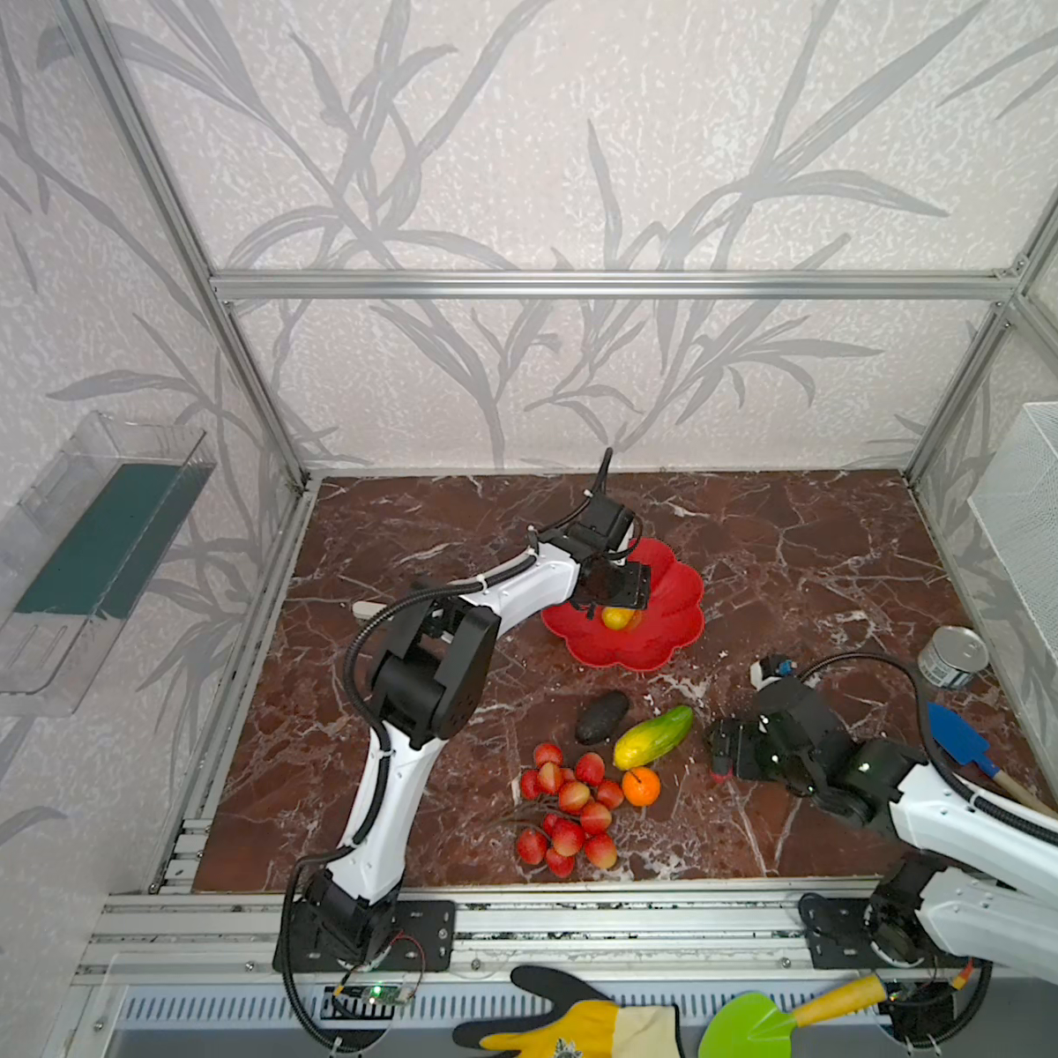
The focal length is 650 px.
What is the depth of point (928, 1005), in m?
0.73
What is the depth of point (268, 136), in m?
0.82
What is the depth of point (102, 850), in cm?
77.0
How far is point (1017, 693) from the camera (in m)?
1.01
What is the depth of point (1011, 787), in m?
0.86
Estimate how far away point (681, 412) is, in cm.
118.2
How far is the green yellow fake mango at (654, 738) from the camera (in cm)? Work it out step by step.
True size ≈ 13.0 cm
Opposite edges: (613, 763), (694, 713)
Apparent size = √((694 - 613)² + (763 - 713)²) = 95 px
Depth = focal length · true size / apparent size = 650 · 13.0 / 95 = 88.9 cm
